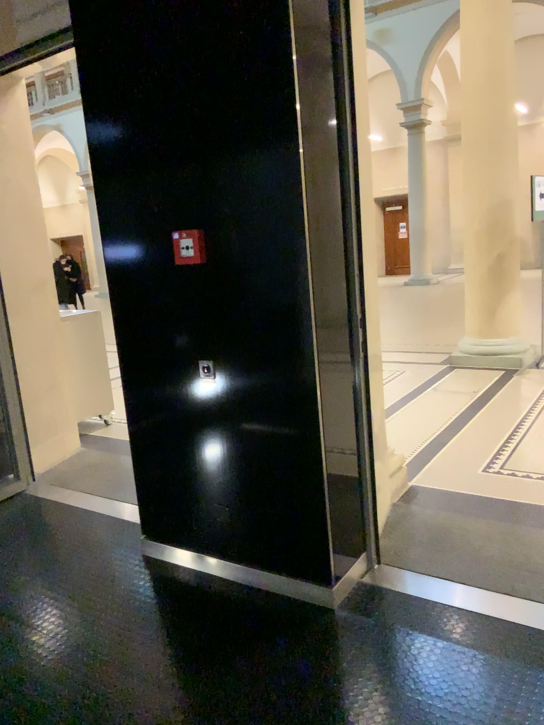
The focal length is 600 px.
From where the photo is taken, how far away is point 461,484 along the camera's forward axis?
340 centimetres

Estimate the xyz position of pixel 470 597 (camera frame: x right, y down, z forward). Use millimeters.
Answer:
(779, 949, 2348)

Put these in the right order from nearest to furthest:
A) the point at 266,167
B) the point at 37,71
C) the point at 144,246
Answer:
1. the point at 266,167
2. the point at 144,246
3. the point at 37,71

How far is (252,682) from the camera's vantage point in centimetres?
206

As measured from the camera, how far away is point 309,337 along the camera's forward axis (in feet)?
7.27

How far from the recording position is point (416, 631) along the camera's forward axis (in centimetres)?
220

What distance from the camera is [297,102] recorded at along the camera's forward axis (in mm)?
2154

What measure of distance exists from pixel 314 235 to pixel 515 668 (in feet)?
5.34

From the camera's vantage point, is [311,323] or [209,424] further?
[209,424]

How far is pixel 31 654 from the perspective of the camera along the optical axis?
232cm

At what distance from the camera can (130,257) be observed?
260 centimetres

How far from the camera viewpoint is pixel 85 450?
4535 mm

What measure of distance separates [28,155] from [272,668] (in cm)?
358

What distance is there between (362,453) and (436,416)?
7.48 ft

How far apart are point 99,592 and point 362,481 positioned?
4.19ft

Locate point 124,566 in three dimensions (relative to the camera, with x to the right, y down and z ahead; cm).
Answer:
(-70, 102, 289)

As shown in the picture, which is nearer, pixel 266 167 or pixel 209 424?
pixel 266 167

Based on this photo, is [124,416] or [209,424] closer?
[209,424]

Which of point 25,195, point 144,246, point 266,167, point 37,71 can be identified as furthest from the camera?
point 25,195

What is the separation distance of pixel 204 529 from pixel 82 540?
2.86 ft

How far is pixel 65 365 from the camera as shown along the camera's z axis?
4539 mm

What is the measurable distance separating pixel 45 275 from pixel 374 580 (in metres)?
3.07

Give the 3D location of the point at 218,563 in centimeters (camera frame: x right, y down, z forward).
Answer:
(-24, 95, 272)
